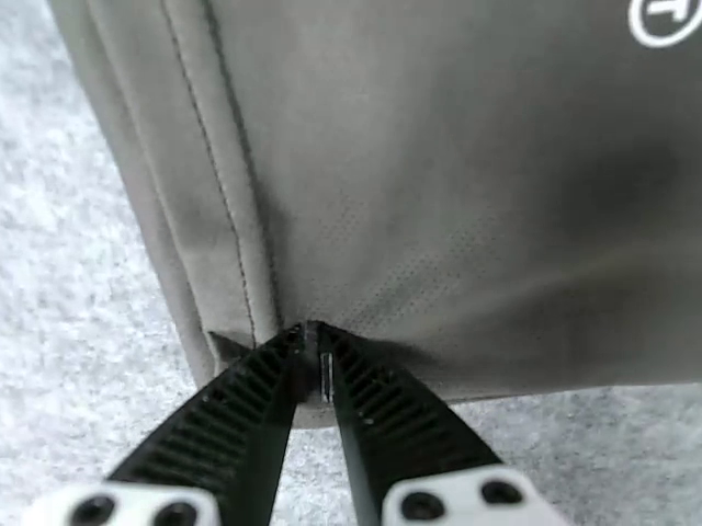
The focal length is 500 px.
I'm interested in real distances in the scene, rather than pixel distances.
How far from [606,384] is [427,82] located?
85 millimetres

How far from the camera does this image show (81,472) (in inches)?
5.94

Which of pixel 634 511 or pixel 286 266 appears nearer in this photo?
pixel 286 266

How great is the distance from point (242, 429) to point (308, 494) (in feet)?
0.25

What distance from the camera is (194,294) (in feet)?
0.36

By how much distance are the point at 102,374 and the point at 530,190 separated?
11.1 centimetres

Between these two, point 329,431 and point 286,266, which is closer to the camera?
point 286,266

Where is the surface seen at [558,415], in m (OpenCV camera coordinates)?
(0.058, 0.042, 0.132)

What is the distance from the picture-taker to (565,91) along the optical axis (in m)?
0.09

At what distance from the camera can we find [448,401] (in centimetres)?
12.6

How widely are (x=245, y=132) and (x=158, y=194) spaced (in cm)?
2.3

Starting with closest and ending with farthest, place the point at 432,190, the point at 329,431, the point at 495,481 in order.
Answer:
the point at 495,481 < the point at 432,190 < the point at 329,431

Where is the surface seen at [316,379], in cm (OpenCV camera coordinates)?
(-0.5, 3.0, 12.2)

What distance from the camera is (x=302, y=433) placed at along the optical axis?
5.45 inches

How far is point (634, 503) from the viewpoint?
0.15 meters

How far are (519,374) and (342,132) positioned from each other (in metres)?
0.07

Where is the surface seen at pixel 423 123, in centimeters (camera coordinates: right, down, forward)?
(1.5, -2.4, 9.0)

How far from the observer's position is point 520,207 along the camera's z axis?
0.10m

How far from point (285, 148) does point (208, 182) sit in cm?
1.6

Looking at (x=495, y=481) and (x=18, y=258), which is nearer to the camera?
(x=495, y=481)

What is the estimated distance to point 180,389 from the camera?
131 millimetres

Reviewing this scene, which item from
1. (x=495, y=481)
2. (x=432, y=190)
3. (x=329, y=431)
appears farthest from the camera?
(x=329, y=431)

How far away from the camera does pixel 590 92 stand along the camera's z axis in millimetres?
87
